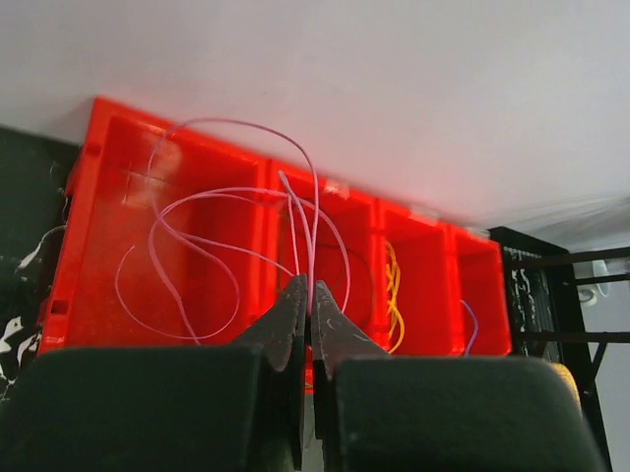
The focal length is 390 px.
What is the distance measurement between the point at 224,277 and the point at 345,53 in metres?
0.177

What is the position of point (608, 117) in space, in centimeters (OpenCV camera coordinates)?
(20.1, -8.4, 26.1)

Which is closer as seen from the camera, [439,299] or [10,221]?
[10,221]

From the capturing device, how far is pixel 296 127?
264mm

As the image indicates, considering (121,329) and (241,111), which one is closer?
(241,111)

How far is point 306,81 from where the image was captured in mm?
216

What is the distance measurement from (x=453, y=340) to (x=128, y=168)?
346 mm

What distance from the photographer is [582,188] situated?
39.8 centimetres

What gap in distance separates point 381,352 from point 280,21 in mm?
158

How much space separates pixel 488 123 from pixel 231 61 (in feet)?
0.583

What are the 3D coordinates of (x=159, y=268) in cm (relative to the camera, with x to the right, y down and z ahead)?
(-12.1, 2.3, 29.7)

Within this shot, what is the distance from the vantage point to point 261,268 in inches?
10.58

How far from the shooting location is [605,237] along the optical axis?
0.615 m

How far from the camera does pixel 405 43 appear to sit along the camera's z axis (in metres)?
0.189

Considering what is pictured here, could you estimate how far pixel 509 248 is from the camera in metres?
0.707

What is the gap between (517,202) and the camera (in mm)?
436

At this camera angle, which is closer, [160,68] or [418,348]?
[160,68]
